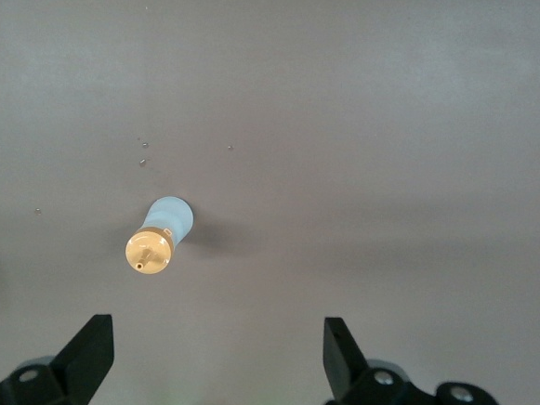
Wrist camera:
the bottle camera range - 48 centimeters
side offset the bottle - left: 9 centimeters
